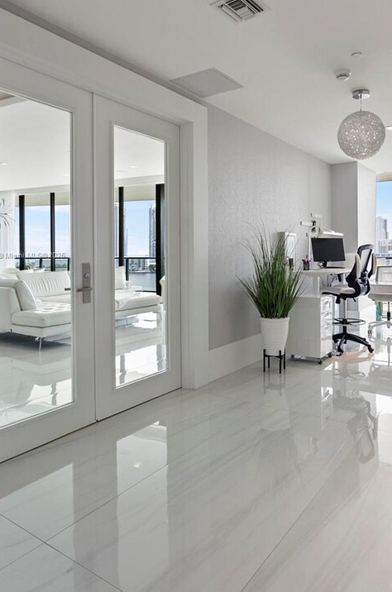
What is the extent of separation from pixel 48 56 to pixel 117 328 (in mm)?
1816

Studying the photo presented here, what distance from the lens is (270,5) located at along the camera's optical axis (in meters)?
2.31

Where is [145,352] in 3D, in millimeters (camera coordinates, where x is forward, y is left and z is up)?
(3550, 393, -433)

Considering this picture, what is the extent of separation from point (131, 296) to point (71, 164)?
42.1 inches

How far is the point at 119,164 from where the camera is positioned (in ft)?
10.5

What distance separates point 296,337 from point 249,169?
183 cm

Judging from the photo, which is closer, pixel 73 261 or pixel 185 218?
pixel 73 261

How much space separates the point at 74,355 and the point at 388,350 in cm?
363

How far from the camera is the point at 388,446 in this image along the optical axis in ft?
8.40

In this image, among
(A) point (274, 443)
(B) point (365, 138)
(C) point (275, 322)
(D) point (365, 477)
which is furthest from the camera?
(C) point (275, 322)

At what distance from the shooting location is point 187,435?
2.86m

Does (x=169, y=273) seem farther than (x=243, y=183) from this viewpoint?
No

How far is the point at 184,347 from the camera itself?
3.85 m

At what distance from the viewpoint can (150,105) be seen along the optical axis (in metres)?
3.21

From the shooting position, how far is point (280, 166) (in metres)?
5.18

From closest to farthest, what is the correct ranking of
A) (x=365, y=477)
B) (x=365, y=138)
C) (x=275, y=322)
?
(x=365, y=477)
(x=365, y=138)
(x=275, y=322)

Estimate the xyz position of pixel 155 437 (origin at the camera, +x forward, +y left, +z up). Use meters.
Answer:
(2.84, 0.25, -0.86)

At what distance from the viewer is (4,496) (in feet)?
7.34

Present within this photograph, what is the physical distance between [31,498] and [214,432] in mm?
1115

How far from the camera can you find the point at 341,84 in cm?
347

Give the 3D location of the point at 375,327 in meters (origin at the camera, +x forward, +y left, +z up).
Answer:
(6.42, -2.63, -0.46)

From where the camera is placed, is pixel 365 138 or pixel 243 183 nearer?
pixel 365 138

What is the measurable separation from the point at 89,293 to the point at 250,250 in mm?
2086
